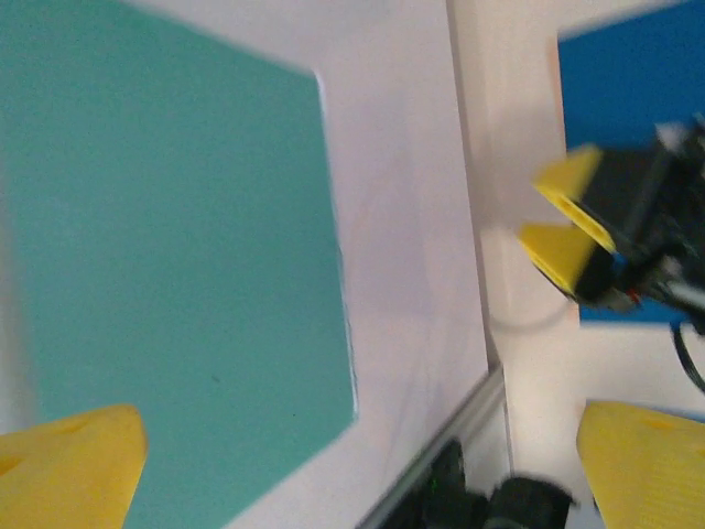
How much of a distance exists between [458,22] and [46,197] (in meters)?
0.616

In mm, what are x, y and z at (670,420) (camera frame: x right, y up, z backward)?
(59, -29, -80)

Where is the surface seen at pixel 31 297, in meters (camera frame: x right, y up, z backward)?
(-0.149, -0.015, -0.199)

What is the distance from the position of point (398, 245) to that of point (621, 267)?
0.727 feet

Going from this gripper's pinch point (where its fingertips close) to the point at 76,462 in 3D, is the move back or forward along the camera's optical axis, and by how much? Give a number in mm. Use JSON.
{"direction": "back", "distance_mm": 20}

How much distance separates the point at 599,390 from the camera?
662 millimetres

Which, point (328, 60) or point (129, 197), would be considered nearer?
point (129, 197)

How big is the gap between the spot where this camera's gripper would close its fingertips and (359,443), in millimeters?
333

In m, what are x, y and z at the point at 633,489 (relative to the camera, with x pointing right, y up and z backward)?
(0.050, -0.040, -0.077)

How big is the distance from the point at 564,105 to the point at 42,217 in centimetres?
63.4

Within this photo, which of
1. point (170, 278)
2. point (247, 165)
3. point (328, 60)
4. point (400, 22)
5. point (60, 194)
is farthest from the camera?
point (400, 22)

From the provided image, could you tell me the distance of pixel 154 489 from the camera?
242 mm

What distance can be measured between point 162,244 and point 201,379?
8.7cm

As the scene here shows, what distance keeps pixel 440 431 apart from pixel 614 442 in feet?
1.596

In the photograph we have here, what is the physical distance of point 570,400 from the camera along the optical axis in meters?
0.690

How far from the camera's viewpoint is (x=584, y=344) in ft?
2.157

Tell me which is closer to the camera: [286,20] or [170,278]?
[170,278]

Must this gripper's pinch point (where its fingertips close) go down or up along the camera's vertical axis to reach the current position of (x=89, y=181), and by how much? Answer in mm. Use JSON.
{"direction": "up", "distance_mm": 77}

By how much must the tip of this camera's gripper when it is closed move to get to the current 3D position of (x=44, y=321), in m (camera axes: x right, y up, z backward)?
(-0.147, 0.008, -0.109)

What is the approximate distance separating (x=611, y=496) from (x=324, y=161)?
32.9 cm

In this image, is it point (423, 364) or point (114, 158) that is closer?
point (114, 158)

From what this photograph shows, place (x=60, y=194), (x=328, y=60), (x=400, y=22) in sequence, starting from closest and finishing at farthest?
(x=60, y=194) → (x=328, y=60) → (x=400, y=22)

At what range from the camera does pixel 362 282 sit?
412mm

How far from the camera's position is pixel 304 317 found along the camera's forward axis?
0.347 metres

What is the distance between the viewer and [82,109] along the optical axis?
0.220 metres

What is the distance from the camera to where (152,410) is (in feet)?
0.798

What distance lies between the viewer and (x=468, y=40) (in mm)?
653
